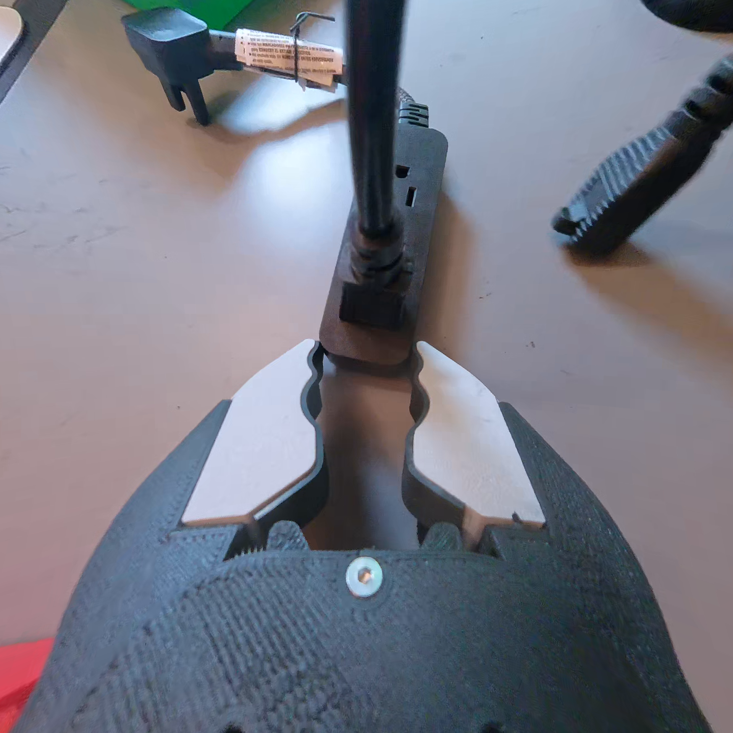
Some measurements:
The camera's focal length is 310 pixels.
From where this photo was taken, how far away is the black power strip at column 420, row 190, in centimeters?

13.9 cm

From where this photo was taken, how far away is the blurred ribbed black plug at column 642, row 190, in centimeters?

11.9 cm

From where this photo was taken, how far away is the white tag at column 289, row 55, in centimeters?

16.9 cm

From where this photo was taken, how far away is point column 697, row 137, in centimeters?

10.5 cm

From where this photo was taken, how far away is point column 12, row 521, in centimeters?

14.7 cm

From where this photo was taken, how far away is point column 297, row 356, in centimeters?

11.4 cm

